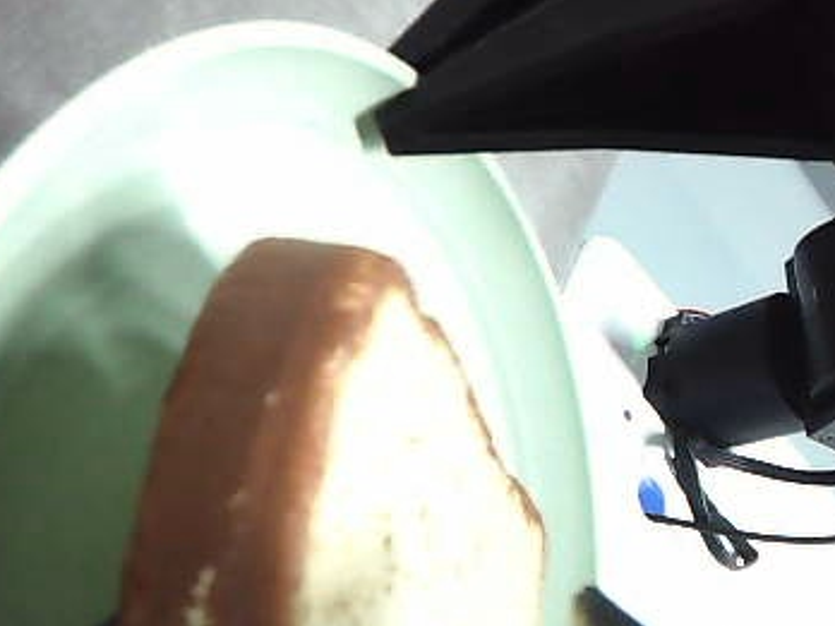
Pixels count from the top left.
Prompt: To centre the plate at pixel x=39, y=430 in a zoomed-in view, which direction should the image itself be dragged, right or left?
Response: right

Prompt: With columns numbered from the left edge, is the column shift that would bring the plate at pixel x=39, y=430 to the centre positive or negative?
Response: positive

